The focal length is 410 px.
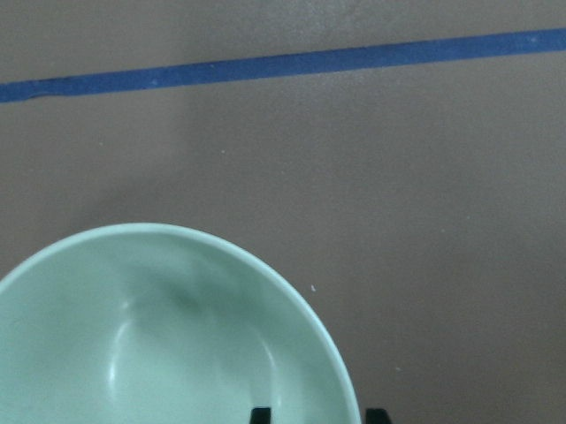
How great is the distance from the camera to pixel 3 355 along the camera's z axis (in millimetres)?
154

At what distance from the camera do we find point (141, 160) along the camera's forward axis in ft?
0.615

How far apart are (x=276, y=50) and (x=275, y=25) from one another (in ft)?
0.040

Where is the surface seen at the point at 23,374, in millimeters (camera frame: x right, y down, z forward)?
(-102, 64, 159)

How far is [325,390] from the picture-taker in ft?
0.539

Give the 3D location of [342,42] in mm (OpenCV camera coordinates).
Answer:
(26, -75, 183)

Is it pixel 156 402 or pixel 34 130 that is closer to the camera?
pixel 156 402

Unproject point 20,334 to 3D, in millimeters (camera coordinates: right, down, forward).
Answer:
(-100, 47, 155)

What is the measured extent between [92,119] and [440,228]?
0.541ft

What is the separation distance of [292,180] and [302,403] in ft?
0.303

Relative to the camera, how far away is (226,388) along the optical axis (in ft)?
0.551

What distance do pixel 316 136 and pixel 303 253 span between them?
0.052 metres

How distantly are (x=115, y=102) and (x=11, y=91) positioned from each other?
5.4 cm

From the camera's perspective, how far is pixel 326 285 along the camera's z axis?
0.176 meters

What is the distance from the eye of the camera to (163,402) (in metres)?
0.171

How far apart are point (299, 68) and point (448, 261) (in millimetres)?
107

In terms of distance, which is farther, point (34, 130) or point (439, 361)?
point (34, 130)

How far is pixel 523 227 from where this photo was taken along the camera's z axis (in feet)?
0.558

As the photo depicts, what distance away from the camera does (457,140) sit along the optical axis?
175mm

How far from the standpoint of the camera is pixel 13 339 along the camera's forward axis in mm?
154
